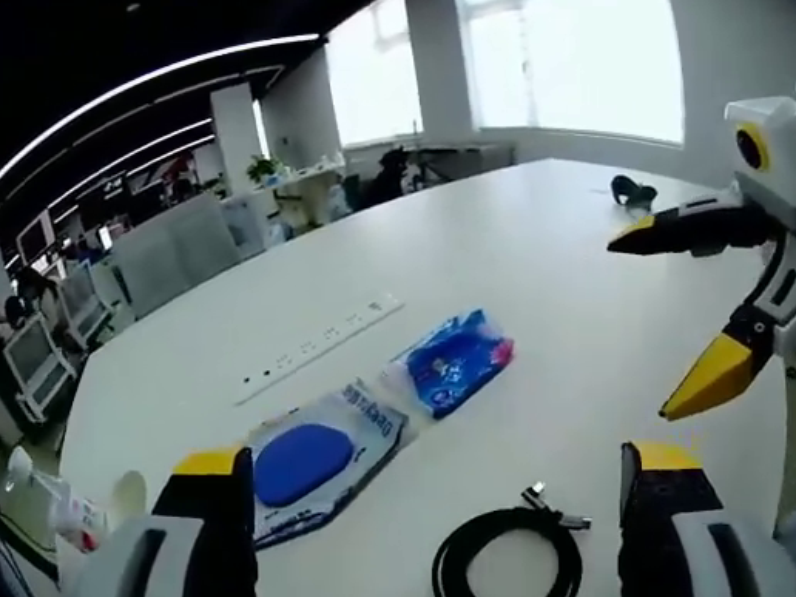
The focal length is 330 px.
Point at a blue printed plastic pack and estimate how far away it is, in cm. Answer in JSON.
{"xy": [468, 349], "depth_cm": 38.0}
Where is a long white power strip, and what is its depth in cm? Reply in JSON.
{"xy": [372, 310], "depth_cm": 51.1}
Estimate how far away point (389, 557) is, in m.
0.201
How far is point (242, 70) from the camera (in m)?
3.321
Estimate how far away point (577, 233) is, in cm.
67.0
